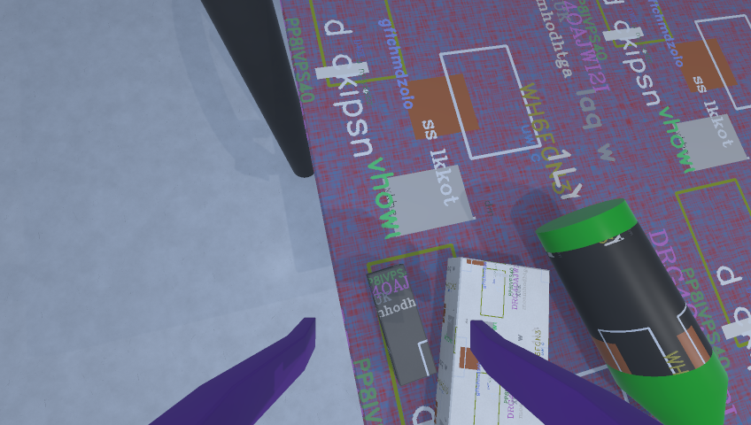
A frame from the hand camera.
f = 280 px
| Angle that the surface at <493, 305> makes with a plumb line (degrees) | 90° |
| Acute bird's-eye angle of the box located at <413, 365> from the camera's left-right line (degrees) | 73° |
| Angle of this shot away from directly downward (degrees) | 12° |
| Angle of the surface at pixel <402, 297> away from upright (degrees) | 90° |
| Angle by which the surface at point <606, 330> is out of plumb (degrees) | 12° |
